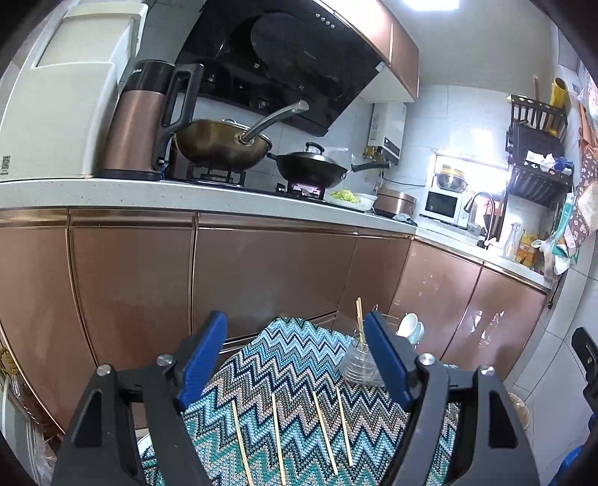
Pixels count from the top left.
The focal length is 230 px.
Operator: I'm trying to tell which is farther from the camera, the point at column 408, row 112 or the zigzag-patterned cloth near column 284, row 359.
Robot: I think the point at column 408, row 112.
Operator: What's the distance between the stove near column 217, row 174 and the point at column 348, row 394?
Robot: Approximately 71 centimetres.
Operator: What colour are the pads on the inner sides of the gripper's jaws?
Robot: Blue.
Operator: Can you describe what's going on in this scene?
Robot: This is a kitchen with glossy brown cabinets, a pale countertop and two pans on the stove beneath a black range hood. A microwave, a sink area and a black wall rack are farther along the counter. In the foreground, a gripper with two jaws reaches toward a zigzag-patterned cloth with several chopsticks and a clear basket of utensils on it.
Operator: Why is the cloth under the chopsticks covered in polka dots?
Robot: It has zigzags, not polka dots.
